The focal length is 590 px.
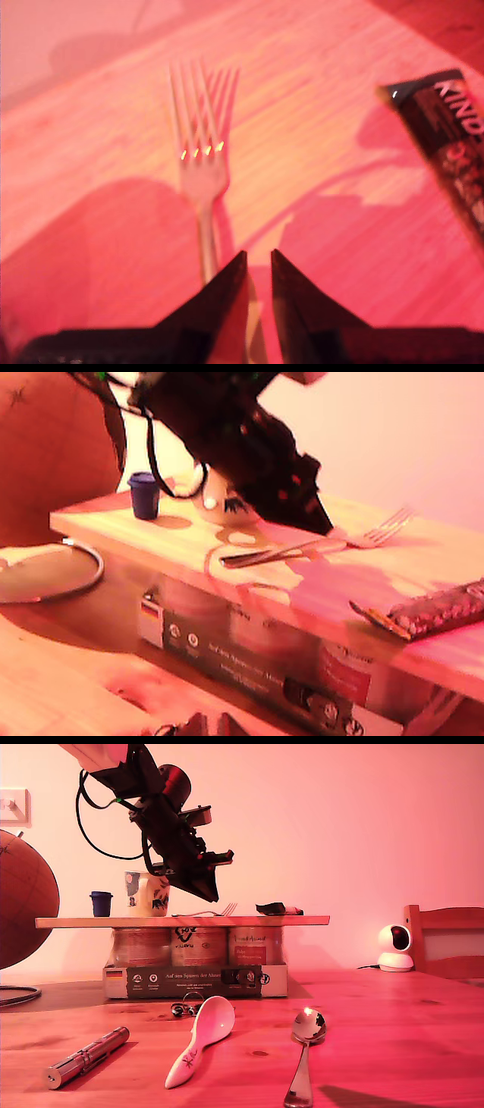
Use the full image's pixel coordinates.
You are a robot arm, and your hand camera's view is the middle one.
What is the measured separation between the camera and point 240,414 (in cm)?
43.9

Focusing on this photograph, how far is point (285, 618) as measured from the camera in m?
0.478

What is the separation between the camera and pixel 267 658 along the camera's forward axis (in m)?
0.552

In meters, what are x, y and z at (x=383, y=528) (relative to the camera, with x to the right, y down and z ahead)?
(0.146, -0.026, 0.632)

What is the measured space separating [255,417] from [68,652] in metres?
0.338

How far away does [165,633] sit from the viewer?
0.634 meters

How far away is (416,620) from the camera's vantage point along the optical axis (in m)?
0.440

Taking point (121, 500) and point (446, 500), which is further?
point (446, 500)

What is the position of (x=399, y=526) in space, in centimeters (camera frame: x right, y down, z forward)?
(16.5, -2.9, 64.4)

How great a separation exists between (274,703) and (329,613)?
143mm

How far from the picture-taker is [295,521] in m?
0.499

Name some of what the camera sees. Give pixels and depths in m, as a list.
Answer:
- metallic fork [324, 545]: 0.586 m

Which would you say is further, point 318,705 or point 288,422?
point 288,422

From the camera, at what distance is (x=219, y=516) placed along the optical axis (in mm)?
617

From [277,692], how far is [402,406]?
1.366ft

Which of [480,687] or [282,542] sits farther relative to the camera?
[282,542]

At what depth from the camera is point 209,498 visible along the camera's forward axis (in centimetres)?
61.4

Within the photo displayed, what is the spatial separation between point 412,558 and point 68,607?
405 mm
